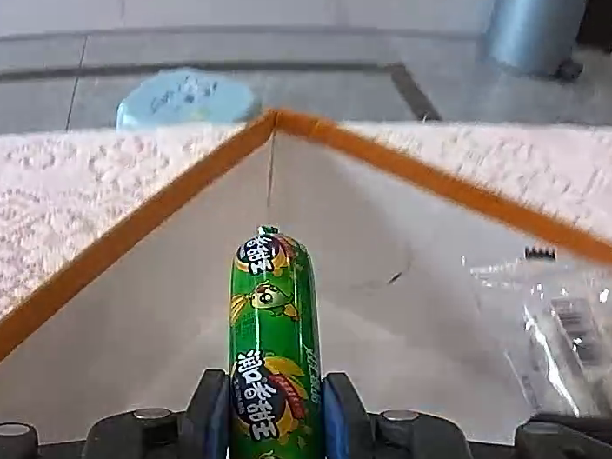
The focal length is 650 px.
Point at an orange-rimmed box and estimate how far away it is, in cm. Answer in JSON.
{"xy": [142, 219], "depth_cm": 25.3}
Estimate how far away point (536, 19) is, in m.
1.494
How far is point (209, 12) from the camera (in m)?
1.570
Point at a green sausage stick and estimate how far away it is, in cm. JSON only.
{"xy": [274, 341], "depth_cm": 14.0}
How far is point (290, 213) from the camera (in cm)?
35.0
